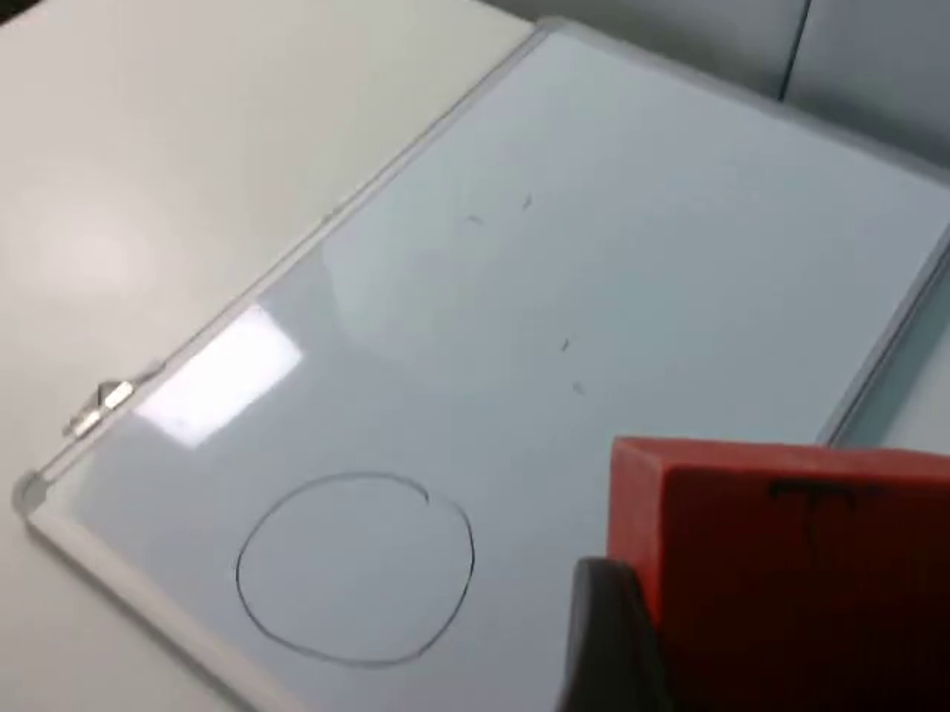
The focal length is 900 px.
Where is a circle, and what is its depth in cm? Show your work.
Position in the image: (354, 570)
Opposite edges: (248, 534), (463, 598)
Span in pixels = √((463 − 248)² + (598 − 534)²) = 224 px
Real span ≈ 13.3 cm
Depth = focal length × real span / span in pixels = 900 × 13.3 / 224 = 53.4 cm
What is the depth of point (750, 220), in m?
0.656
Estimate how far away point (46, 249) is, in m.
0.681
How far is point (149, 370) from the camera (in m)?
0.608
